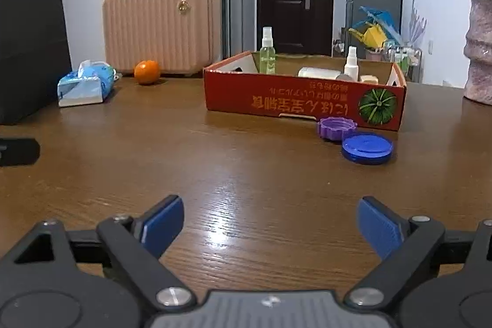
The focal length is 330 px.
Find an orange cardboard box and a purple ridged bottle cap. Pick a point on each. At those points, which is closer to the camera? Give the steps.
Orange cardboard box: at (235, 86), depth ≈ 52.3 cm
Purple ridged bottle cap: at (331, 128), depth ≈ 43.1 cm
Depths: 43.1 < 52.3
Answer: purple ridged bottle cap
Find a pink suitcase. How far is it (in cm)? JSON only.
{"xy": [166, 20], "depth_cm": 73.9}
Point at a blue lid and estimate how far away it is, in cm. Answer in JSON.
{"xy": [363, 148], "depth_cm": 38.8}
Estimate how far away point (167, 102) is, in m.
0.60
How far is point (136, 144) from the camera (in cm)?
42.2
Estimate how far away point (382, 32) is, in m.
2.64
